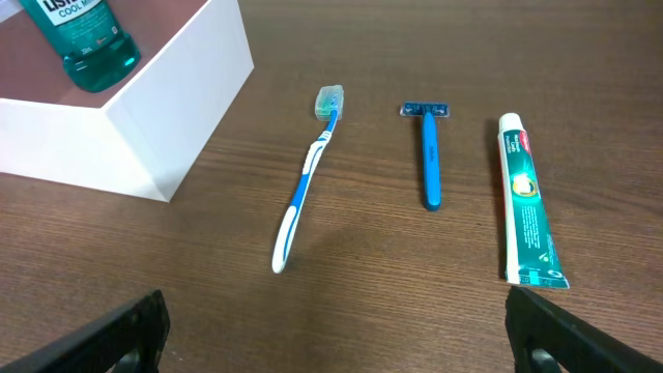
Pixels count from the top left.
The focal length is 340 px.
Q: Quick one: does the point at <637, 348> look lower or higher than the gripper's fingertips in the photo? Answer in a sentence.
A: In the photo, the point at <637, 348> appears lower than the gripper's fingertips.
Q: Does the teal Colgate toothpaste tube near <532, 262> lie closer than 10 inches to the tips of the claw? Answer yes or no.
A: Yes
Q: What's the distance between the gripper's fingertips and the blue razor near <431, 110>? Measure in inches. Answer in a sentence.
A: The gap is 10.0 inches.
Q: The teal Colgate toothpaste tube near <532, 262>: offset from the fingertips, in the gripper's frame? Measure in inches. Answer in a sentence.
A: Shift 5.0 inches right, 2.3 inches down and 3.9 inches forward.
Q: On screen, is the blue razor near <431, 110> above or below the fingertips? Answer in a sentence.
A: In the picture, the blue razor near <431, 110> is above the fingertips.
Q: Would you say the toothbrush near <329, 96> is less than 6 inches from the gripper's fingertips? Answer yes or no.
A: No
